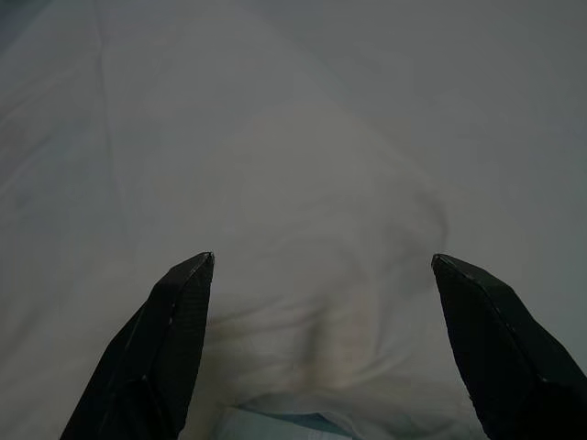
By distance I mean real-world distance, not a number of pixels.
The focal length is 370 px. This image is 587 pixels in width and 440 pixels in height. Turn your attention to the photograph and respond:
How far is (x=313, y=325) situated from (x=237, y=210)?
91 millimetres

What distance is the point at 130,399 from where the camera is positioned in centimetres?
6.5

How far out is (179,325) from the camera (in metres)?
0.08

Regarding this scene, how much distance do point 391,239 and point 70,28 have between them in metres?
0.39

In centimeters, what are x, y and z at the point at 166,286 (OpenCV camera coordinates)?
(-2.9, 1.6, 8.5)

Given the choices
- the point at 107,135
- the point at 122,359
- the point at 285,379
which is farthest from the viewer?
the point at 107,135

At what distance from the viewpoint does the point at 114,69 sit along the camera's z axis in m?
0.35

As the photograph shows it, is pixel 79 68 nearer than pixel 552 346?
No

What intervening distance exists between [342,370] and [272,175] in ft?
0.47

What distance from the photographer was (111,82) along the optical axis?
337 millimetres

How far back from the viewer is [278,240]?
24.7 centimetres

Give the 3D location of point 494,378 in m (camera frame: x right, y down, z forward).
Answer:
(0.042, 0.034, 0.077)

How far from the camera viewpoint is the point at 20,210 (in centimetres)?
25.9

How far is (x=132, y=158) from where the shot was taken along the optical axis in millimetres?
276

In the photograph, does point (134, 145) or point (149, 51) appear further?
point (149, 51)

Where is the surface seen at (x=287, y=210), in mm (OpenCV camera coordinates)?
(-4, -3, 261)

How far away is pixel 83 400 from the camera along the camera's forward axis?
6.2 cm

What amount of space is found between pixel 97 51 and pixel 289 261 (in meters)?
0.30

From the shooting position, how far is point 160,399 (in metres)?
0.07

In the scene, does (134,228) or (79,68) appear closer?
(134,228)

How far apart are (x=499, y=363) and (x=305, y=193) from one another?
0.20 metres

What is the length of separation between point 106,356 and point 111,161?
237 millimetres

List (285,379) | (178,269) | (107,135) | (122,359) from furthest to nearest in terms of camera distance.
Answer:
1. (107,135)
2. (285,379)
3. (178,269)
4. (122,359)
